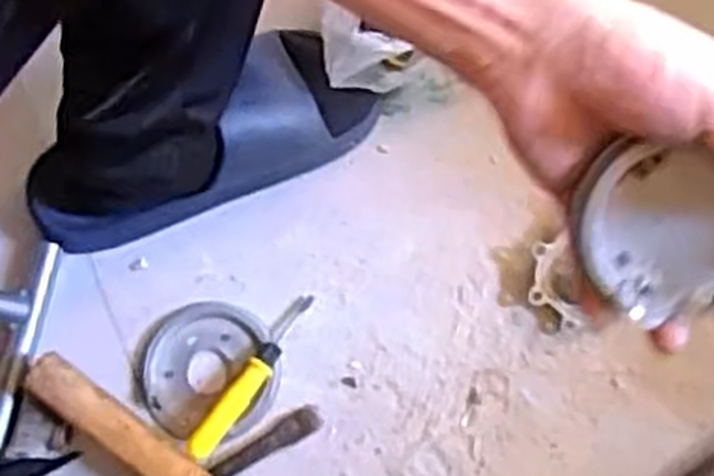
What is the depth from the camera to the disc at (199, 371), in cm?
78.0
